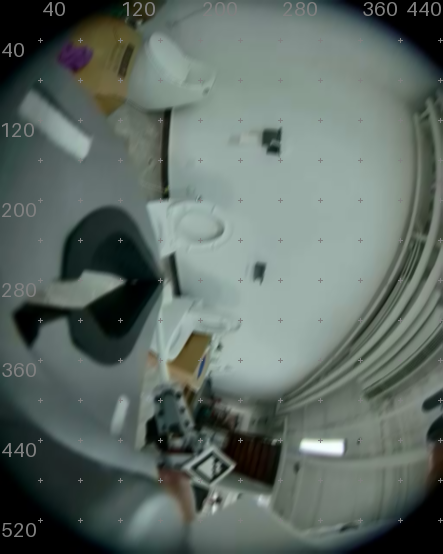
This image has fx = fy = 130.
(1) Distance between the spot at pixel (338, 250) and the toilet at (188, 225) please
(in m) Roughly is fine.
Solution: Roughly 1.33 meters.
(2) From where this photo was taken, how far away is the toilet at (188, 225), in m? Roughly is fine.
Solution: Roughly 0.90 meters.
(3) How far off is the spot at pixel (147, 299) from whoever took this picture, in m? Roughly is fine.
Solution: Roughly 0.08 meters.
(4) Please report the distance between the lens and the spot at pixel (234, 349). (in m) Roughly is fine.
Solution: Roughly 2.10 meters.
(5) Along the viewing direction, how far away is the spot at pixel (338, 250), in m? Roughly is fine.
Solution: Roughly 0.97 meters.
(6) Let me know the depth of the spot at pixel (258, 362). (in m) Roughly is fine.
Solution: Roughly 2.15 meters.
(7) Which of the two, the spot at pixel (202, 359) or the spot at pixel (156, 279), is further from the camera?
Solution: The spot at pixel (202, 359).
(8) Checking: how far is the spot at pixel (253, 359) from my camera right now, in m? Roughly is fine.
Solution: Roughly 2.14 meters.
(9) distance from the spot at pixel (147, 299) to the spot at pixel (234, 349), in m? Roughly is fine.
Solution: Roughly 2.38 meters.
